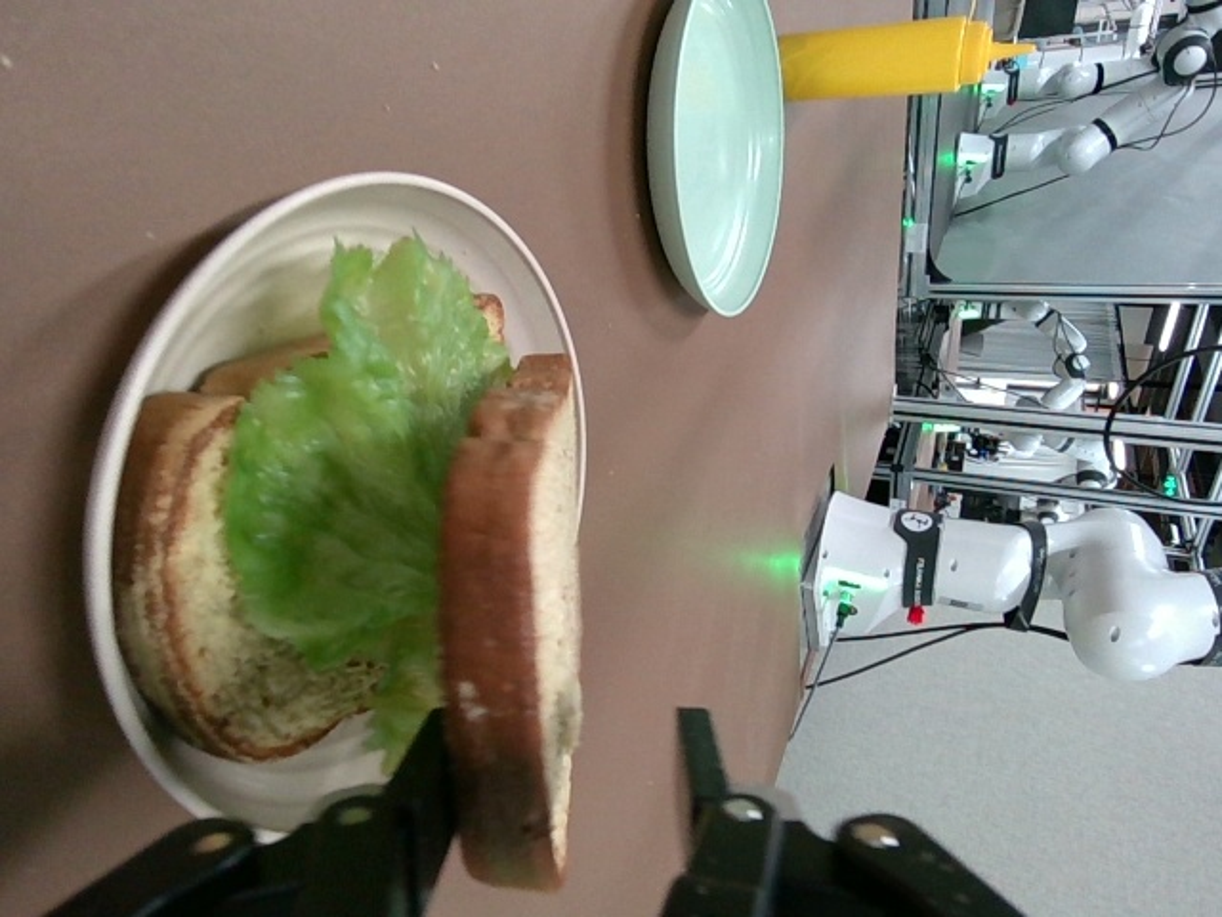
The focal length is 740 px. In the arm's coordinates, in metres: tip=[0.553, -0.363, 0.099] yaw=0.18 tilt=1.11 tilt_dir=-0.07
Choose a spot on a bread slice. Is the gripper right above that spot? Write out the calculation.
Bread slice: at (235, 688)
Where the gripper would land: (569, 746)
Offset right in the image ≈ -0.022 m
Offset up in the image ≈ 0.004 m
Image right, in the arm's axes = (cos(yaw), sin(yaw)) = (cos(0.18), sin(0.18)) = (0.984, 0.179)
Image up, in the arm's axes = (-sin(yaw), cos(yaw)) = (-0.179, 0.984)
Move = offset right × image right + offset up × image up = -0.022 × (0.984, 0.179) + 0.004 × (-0.179, 0.984) = (-0.022, 0.000) m
Target = tip + move = (0.553, -0.363) + (-0.022, 0.000) = (0.531, -0.363) m
Distance to move = √((-0.022)² + 0.000²) = 0.022 m
Lined up (within 0.02 m)? 0.022 ≥ 0.02, so no
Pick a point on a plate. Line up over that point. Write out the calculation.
Plate: at (252, 295)
Where the gripper would land: (569, 746)
Offset right in the image ≈ 0.015 m (measured in the arm's xy plane; from this camera angle, the point appears left of the landing spot)
Offset up in the image ≈ 0.095 m
Image right, in the arm's axes = (cos(yaw), sin(yaw)) = (cos(0.18), sin(0.18)) = (0.984, 0.179)
Image up, in the arm's axes = (-sin(yaw), cos(yaw)) = (-0.179, 0.984)
Move = offset right × image right + offset up × image up = 0.015 × (0.984, 0.179) + 0.095 × (-0.179, 0.984) = (-0.002, 0.096) m
Target = tip + move = (0.553, -0.363) + (-0.002, 0.096) = (0.551, -0.267) m
Distance to move = √((-0.002)² + 0.096²) = 0.096 m
Already lined up (within 0.02 m)? 0.096 ≥ 0.02, so no
